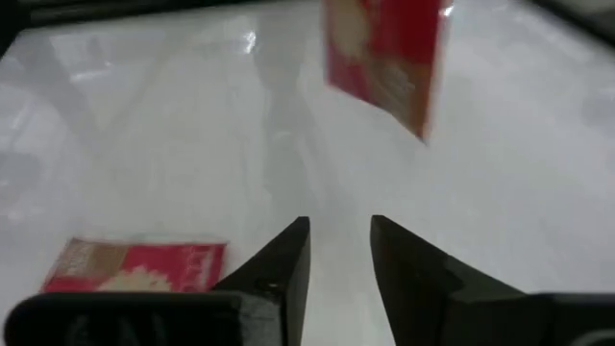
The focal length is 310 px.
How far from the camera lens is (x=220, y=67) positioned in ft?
1.169

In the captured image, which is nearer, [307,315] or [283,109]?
[307,315]

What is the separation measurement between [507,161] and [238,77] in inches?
10.95

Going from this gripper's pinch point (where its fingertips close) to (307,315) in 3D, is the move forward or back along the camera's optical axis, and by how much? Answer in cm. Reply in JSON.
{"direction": "forward", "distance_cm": 8.0}

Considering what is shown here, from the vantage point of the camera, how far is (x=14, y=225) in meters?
0.231

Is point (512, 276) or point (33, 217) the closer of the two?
point (512, 276)

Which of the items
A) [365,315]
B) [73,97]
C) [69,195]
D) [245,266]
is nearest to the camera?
[245,266]

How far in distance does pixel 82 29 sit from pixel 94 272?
1.267 ft

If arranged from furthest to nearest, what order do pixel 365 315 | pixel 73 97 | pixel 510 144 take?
pixel 73 97 > pixel 510 144 > pixel 365 315

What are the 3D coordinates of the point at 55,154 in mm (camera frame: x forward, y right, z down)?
(276, -226, -18)

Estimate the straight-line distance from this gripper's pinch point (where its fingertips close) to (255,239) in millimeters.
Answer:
125

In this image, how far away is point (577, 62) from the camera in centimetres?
35.6

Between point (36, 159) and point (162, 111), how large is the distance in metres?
0.113

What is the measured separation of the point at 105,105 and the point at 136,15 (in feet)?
0.661

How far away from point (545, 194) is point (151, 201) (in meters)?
0.310

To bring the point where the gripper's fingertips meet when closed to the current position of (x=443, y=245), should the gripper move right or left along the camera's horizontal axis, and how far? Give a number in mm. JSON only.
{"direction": "right", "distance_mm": 84}

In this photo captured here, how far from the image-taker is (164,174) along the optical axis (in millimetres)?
260

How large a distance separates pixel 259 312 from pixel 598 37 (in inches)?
21.05

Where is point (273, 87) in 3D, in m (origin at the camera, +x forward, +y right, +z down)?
(0.332, -0.037, -0.093)

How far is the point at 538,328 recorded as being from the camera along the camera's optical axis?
3.8cm

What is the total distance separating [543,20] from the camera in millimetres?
417

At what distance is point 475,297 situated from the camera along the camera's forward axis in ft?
0.179

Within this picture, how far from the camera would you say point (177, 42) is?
0.393 meters

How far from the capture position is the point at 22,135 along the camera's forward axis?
0.955 ft

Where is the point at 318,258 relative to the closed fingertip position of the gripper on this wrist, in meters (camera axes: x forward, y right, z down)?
(0.104, -0.004, 0.038)

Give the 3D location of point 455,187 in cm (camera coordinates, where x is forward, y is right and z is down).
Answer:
(24.8, 11.8, 1.0)
